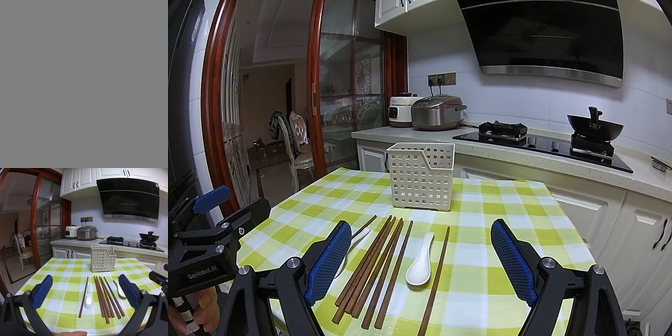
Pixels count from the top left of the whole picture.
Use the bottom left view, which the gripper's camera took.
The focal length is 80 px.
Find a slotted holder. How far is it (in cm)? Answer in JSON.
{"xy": [103, 259], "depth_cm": 44.9}
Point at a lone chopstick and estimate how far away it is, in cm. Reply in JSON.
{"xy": [83, 297], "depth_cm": 28.2}
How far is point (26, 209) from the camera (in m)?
3.149
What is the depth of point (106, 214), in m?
1.143
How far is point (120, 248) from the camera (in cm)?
72.1
